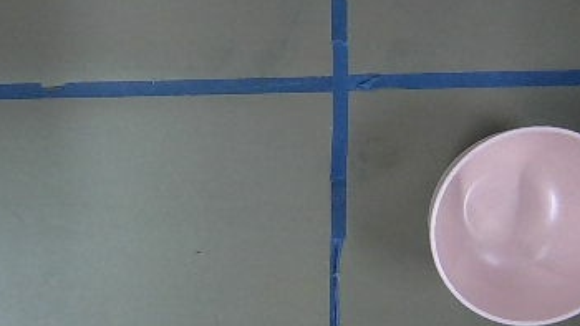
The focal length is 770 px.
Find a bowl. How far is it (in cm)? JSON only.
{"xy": [534, 206], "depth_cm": 49.7}
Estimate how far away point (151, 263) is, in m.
0.51
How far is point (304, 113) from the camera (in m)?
0.49
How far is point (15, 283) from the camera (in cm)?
51.4
